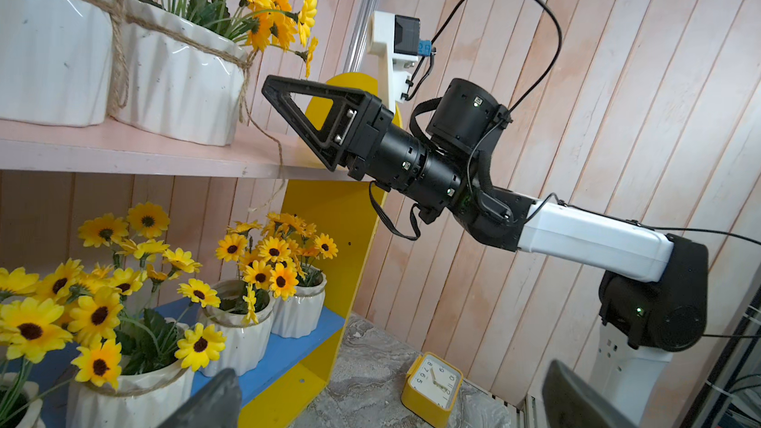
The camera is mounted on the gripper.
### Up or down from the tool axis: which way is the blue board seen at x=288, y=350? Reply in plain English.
In the gripper's frame, pointing straight at the blue board seen at x=288, y=350 requires the gripper to move down.

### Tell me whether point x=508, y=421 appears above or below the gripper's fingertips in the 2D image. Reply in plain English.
Point x=508, y=421 appears below the gripper's fingertips in the 2D image.

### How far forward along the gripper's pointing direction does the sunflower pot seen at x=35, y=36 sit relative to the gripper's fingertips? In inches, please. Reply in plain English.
Ignoring sideways offset, the sunflower pot seen at x=35, y=36 is ahead of the fingertips along the gripper's axis by 4.0in.

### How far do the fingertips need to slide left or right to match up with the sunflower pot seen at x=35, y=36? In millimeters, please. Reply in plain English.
The arm's lateral step to align the jaws with the sunflower pot seen at x=35, y=36 is 171mm left.

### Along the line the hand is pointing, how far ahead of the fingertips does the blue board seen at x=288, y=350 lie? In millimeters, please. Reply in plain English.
Projected onto the approach axis, the distance from the fingertips to the blue board seen at x=288, y=350 comes to 241mm.

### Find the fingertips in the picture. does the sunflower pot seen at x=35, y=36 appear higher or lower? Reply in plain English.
In the picture, the sunflower pot seen at x=35, y=36 appears higher than the fingertips.

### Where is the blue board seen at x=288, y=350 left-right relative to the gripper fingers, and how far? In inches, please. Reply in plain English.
The arm's lateral step to align the jaws with the blue board seen at x=288, y=350 is 5.9in left.

